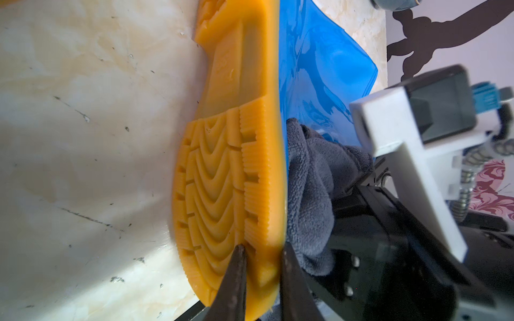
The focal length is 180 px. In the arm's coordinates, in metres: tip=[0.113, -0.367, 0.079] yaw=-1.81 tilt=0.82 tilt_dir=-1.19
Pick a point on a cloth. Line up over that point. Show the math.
Cloth: at (309, 180)
Spot straight below the gripper: (204, 219)
Offset right in the image ≈ 0.031 m
Offset up in the image ≈ 0.035 m
Image right, in the arm's axes = (cos(yaw), sin(yaw)) = (cos(-1.81), sin(-1.81)) = (-0.237, -0.972)
Image up, in the arm's axes = (-sin(yaw), cos(yaw)) = (0.972, -0.237)
Move = offset right × image right + offset up × image up = 0.031 × (-0.237, -0.972) + 0.035 × (0.972, -0.237) = (0.027, -0.038) m
New position = tip + move = (0.113, -0.367) + (0.027, -0.038) = (0.140, -0.405) m
Distance to move = √(0.027² + (-0.038)²) = 0.047 m
Lined up to begin with (within 0.02 m)? 0.047 ≥ 0.02, so no
